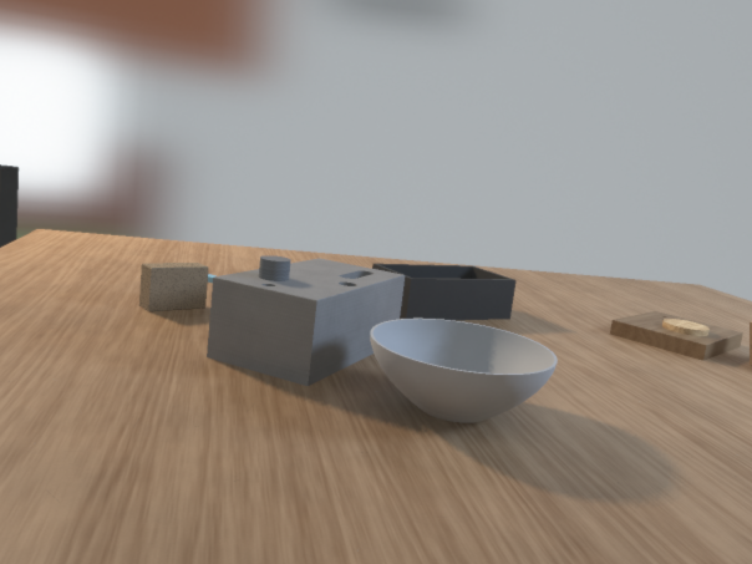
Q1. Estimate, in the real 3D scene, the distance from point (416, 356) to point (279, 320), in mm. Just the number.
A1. 104

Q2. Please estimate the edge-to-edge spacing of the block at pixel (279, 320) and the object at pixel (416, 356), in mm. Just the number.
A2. 33

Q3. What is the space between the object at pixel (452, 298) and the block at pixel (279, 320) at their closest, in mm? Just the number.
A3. 76

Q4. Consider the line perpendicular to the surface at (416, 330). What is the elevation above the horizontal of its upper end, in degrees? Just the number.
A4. 20

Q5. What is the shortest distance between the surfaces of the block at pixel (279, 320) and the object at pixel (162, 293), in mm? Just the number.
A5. 94

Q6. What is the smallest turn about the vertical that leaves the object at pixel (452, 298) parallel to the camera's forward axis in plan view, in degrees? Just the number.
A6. 59

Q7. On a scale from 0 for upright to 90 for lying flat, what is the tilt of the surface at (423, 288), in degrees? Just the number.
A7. 0

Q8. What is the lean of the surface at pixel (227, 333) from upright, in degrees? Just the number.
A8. 0

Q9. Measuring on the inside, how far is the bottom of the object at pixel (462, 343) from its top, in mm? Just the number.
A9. 42

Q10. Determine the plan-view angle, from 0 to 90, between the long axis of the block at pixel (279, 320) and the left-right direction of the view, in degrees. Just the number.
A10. 65

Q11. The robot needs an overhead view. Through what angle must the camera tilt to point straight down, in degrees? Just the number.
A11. 79

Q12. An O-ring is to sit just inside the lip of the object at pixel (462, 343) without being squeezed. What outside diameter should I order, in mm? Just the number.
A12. 122

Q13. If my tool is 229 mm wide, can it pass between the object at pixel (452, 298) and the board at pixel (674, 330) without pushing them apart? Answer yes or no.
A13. no

